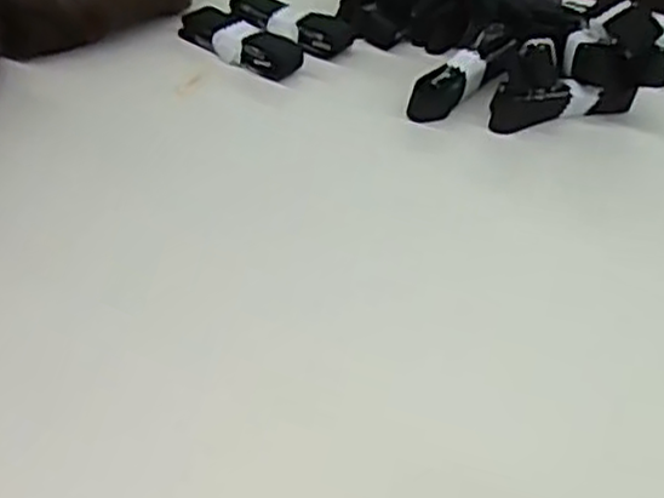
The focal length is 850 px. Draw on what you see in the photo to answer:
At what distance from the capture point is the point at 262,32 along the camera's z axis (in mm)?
1024

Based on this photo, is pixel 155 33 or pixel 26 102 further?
pixel 155 33

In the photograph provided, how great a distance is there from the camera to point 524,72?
929 mm

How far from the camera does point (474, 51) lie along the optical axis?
0.966 m

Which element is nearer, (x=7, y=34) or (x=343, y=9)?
(x=7, y=34)

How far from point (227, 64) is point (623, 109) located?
0.459 m

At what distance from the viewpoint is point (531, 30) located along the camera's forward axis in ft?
3.292

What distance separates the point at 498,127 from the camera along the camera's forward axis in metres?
0.958

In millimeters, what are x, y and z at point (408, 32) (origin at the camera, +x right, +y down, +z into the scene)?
(94, -268, 1065)

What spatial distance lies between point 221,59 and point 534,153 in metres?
0.381

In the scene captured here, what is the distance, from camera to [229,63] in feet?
3.309

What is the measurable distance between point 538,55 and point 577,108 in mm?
78

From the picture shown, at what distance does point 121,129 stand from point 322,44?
27.2 centimetres

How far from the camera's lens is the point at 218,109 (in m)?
0.964

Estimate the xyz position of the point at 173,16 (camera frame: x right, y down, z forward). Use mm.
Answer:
(-200, -294, 1068)

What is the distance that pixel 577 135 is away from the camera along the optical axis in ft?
3.209

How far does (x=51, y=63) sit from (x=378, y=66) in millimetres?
389

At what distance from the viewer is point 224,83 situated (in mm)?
988

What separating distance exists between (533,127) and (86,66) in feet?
1.712

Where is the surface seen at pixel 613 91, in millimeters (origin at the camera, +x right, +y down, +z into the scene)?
(306, -171, 955)
